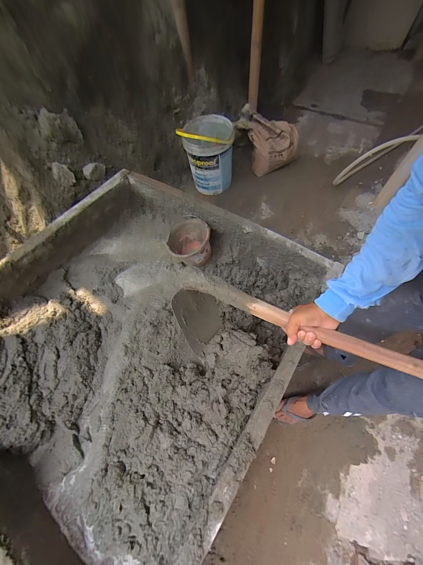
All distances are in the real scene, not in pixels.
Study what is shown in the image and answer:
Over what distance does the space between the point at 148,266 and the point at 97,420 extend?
738 mm

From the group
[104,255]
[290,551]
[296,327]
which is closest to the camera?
[296,327]

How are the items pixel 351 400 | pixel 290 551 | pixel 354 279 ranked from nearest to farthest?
1. pixel 354 279
2. pixel 351 400
3. pixel 290 551

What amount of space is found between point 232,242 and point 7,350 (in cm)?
107.4

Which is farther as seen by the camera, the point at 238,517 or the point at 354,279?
the point at 238,517

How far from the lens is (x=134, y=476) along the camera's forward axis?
2.386 feet

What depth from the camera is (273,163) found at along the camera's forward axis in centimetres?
153.0

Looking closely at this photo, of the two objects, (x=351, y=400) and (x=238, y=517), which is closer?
(x=351, y=400)

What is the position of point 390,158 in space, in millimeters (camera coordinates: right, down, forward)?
(1174, -811, 1478)

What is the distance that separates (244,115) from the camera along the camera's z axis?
148.7cm

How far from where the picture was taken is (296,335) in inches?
18.87

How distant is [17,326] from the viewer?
100.7 cm

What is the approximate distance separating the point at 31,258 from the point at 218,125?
1.237m

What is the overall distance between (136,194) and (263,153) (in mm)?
889

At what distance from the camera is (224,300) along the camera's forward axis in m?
0.569

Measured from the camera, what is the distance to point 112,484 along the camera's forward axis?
2.354 feet

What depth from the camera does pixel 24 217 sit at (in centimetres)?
140.6

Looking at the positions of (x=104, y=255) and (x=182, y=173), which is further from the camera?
(x=182, y=173)

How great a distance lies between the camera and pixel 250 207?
58.03 inches

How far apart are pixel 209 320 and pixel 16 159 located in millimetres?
1462

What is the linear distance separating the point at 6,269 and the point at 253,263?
116.8 cm

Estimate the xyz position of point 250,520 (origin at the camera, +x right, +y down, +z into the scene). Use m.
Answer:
(0.145, 0.872, 0.826)

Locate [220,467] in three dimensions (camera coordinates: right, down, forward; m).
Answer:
(0.029, 0.574, 0.700)
